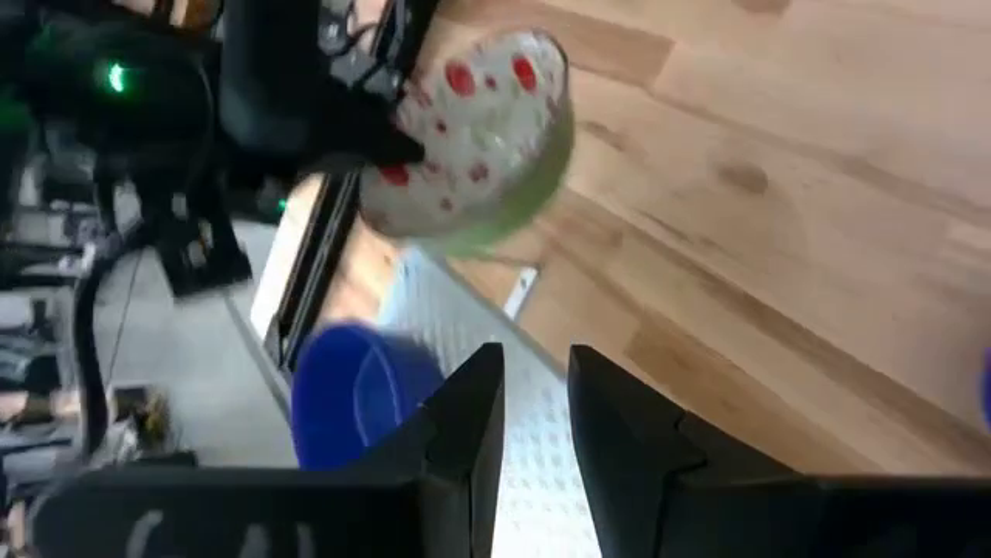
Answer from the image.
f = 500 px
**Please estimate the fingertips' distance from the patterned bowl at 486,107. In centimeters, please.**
About 20.1 cm from the patterned bowl at 486,107.

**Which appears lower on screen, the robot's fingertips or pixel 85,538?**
In the photo, pixel 85,538 appears lower than the robot's fingertips.

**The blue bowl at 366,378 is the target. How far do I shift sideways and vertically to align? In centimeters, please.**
Correction is 10.5 cm to the left and 12.9 cm down.

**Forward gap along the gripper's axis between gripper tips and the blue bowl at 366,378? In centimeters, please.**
Looks like 21.3 cm.

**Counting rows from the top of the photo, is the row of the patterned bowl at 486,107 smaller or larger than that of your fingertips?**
The row number is smaller for the patterned bowl at 486,107.

